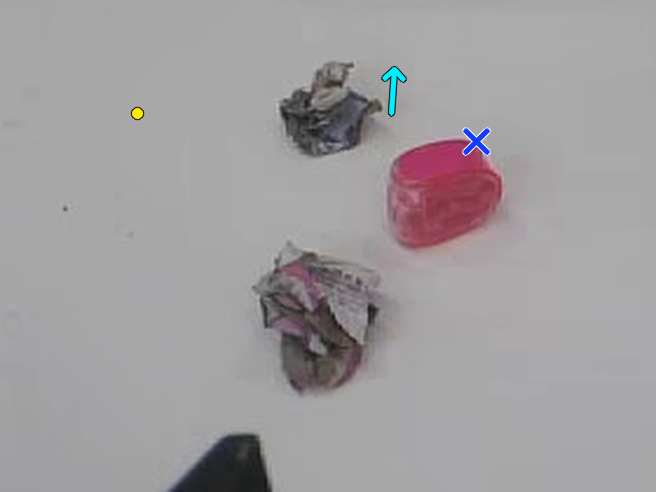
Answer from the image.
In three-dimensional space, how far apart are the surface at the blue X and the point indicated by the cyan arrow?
5.2 cm
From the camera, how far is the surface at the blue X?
43.8 cm
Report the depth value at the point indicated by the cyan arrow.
46.6 cm
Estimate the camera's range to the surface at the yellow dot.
46.6 cm
